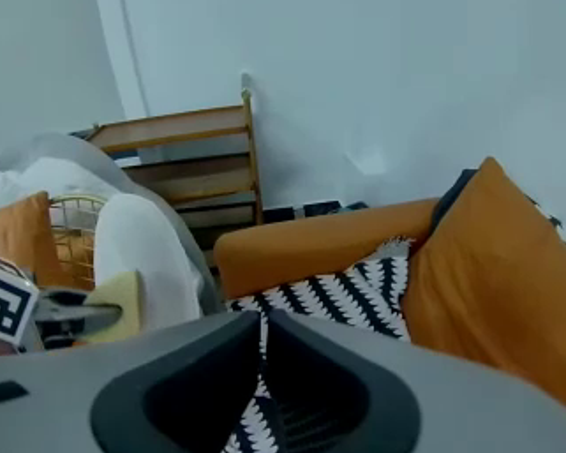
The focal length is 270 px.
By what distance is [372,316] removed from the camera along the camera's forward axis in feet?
1.952

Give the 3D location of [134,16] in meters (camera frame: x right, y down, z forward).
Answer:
(-0.582, -0.800, 0.747)

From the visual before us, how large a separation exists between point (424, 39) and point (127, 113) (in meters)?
1.187

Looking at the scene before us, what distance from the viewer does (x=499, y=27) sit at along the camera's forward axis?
0.396 metres

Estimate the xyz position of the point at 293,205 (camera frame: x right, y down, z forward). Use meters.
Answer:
(0.059, -0.115, 1.455)

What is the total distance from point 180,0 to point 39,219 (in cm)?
92.1

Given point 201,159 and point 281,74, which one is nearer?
point 281,74

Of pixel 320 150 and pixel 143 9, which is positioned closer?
pixel 143 9

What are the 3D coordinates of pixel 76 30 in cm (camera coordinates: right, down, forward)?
(-94.7, -85.5, 80.5)

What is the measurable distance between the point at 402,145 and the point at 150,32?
3.555ft

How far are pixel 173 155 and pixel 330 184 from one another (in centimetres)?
81.9

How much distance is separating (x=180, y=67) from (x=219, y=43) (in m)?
0.192

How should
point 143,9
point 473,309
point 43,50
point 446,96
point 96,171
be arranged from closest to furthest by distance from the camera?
point 473,309 → point 96,171 → point 446,96 → point 143,9 → point 43,50

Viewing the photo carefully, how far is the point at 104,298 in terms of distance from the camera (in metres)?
0.317

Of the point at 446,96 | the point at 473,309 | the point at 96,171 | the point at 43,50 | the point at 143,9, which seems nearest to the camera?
the point at 473,309

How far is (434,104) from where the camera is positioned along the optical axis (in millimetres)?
696

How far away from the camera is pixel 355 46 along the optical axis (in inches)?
37.27

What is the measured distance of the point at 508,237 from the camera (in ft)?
1.271

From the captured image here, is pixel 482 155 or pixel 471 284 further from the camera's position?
pixel 482 155

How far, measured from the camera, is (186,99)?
100.7 cm

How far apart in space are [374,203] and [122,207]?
1.032 metres

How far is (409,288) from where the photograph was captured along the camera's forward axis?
0.586 metres

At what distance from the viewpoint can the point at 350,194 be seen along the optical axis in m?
1.292
